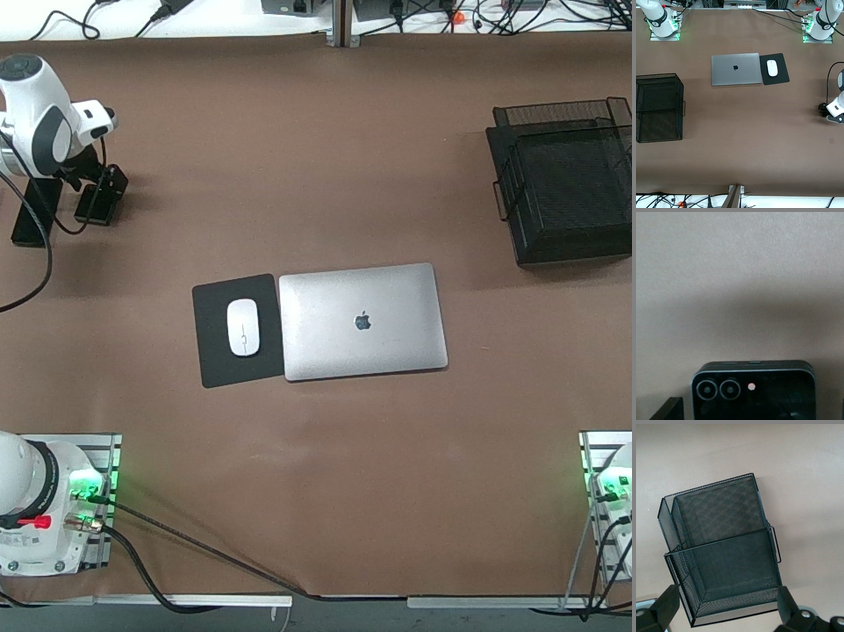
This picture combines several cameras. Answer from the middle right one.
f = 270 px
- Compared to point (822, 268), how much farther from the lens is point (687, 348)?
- 0.02 m.
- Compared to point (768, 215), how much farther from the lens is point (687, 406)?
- 0.03 m.
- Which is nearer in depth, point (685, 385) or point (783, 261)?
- Point (783, 261).
